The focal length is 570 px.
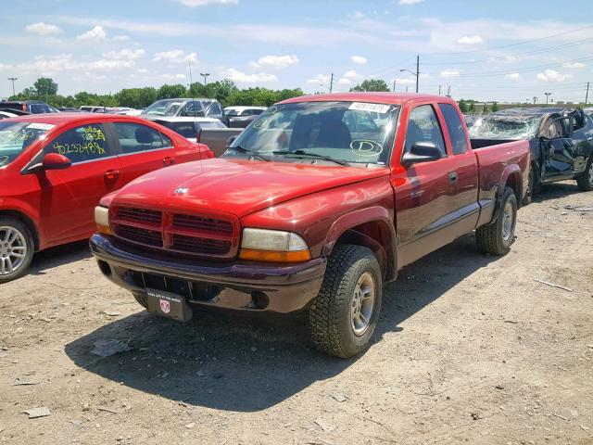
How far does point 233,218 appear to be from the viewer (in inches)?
137

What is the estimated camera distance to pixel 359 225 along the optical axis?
13.8 ft

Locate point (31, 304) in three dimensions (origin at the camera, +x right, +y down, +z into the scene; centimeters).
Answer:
(-240, 74, 514)

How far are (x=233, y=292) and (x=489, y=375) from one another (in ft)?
6.01

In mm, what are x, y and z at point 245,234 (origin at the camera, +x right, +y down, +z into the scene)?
(-312, 70, 3455)

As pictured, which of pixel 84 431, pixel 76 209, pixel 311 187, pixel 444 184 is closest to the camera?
pixel 84 431

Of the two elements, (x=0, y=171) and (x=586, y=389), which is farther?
(x=0, y=171)

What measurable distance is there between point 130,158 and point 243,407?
441 cm

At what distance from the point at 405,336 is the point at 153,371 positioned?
6.40 feet

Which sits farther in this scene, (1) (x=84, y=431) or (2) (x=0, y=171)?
(2) (x=0, y=171)

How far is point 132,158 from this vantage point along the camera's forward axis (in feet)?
23.1

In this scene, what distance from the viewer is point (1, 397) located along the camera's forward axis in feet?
11.7

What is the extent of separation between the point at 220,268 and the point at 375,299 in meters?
1.34

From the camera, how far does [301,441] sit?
3.09 meters

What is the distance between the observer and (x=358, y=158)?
4.55m

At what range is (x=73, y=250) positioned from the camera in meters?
7.00

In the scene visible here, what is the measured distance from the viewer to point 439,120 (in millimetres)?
5496

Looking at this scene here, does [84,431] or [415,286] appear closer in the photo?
[84,431]

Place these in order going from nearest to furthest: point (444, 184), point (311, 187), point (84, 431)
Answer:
point (84, 431), point (311, 187), point (444, 184)

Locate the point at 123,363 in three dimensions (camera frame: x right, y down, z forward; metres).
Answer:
(-1.21, 0.99, 4.00)

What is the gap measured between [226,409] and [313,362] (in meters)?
0.82

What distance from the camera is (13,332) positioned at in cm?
455

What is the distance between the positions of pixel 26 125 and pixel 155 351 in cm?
372
